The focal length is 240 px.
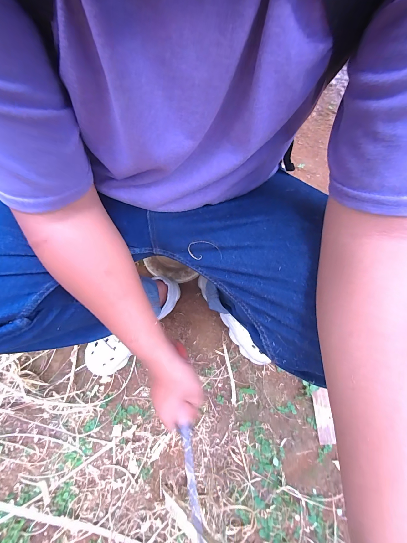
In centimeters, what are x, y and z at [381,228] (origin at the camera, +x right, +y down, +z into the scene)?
(14.0, -3.4, 19.2)

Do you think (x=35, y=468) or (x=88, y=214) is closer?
(x=88, y=214)

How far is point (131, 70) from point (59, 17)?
4.4cm

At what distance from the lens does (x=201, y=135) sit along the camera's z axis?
21.7 centimetres

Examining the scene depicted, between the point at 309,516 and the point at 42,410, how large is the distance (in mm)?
614

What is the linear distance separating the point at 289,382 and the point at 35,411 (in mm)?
594

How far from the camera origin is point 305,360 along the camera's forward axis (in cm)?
26.4

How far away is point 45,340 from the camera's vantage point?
1.145 ft

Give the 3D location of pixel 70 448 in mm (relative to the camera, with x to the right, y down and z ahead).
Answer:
(-285, 380, 519)

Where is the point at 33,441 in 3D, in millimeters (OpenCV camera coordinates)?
(-363, 364, 518)

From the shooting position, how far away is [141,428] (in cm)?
53.8

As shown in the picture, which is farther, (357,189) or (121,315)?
(121,315)

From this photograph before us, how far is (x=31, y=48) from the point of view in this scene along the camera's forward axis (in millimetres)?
162

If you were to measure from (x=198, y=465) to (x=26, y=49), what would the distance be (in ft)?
2.248

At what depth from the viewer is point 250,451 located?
21.07 inches

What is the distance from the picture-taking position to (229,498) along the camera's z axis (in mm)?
505

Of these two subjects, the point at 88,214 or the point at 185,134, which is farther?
the point at 88,214

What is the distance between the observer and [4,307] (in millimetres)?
265

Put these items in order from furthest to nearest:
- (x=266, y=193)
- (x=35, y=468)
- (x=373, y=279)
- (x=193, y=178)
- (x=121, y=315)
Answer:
(x=35, y=468) → (x=266, y=193) → (x=121, y=315) → (x=193, y=178) → (x=373, y=279)

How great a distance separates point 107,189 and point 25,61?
5.50 inches

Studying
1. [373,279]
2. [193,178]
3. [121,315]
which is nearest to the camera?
[373,279]

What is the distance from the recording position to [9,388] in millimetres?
523

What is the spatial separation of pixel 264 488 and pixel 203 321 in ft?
1.252
